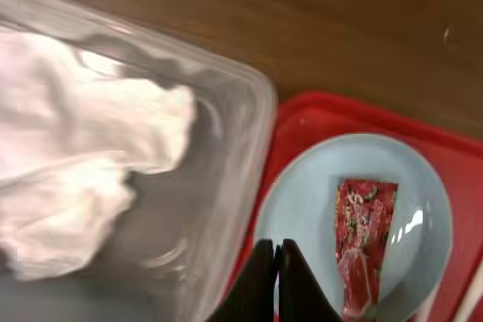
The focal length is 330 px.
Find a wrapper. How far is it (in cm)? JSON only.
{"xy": [361, 230], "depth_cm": 29.7}
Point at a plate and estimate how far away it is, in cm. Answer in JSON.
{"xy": [303, 184], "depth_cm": 29.0}
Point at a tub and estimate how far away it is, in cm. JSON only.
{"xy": [243, 148], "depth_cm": 27.6}
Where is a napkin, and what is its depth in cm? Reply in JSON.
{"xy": [64, 148], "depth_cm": 22.4}
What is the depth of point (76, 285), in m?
0.260
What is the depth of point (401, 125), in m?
0.302
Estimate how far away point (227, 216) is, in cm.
27.7
